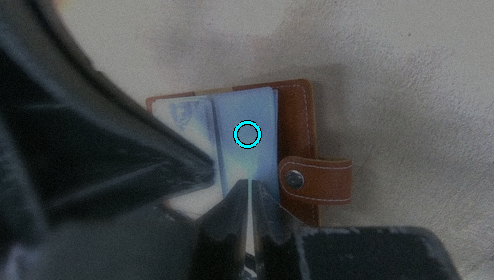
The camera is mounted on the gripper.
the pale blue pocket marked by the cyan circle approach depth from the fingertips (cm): 2.5
